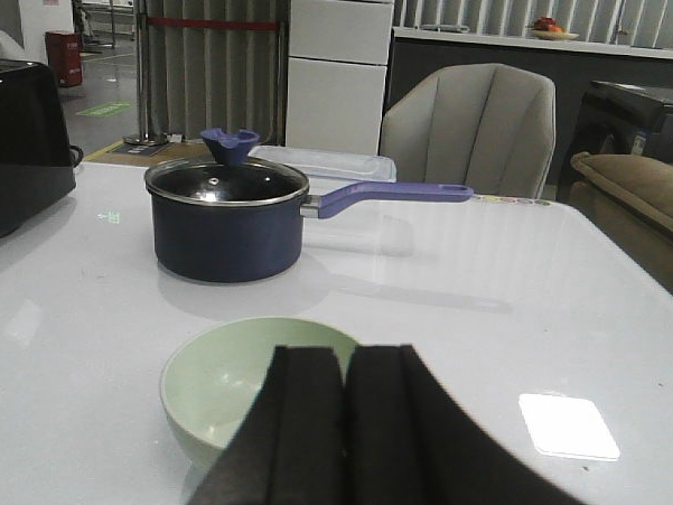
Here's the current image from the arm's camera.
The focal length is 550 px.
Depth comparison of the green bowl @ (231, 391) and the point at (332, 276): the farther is the point at (332, 276).
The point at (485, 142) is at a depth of 153 cm.
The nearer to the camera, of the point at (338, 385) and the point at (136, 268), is the point at (338, 385).
